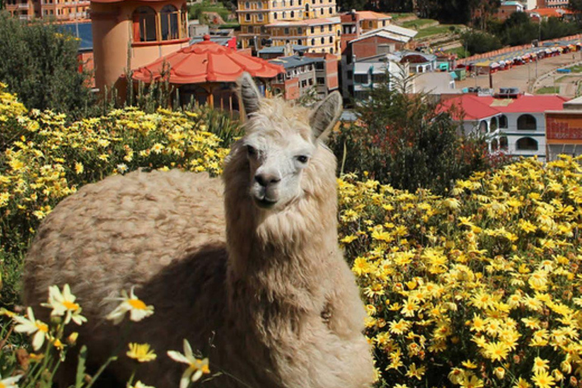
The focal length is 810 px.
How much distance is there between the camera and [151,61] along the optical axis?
934 inches

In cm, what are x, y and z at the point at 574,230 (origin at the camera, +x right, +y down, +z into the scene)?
(208, 27, 591)

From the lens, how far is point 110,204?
5082 millimetres

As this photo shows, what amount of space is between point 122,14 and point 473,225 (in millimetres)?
19802

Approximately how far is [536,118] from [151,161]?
40081 mm

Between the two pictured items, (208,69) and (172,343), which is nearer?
(172,343)

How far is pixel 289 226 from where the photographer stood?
12.6 feet

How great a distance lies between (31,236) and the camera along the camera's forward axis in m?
6.70

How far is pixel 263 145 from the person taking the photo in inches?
155

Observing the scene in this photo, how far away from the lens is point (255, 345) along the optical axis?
3.96 metres

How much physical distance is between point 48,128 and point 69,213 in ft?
12.0

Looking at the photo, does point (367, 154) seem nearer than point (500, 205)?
No

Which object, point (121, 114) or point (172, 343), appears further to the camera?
point (121, 114)

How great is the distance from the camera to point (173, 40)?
79.8 feet

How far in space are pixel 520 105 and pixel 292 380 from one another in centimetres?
4485

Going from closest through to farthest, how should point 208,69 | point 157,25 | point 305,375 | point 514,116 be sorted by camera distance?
point 305,375
point 208,69
point 157,25
point 514,116

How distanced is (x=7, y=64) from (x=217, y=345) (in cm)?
925

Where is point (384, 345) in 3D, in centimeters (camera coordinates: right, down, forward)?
(55, 89, 471)

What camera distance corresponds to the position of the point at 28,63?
12.3 m

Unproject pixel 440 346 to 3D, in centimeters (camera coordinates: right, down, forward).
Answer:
(82, 84, 443)

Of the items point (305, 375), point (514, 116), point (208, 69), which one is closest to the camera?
point (305, 375)

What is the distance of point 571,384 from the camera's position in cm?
419

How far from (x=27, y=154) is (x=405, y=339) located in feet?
14.6
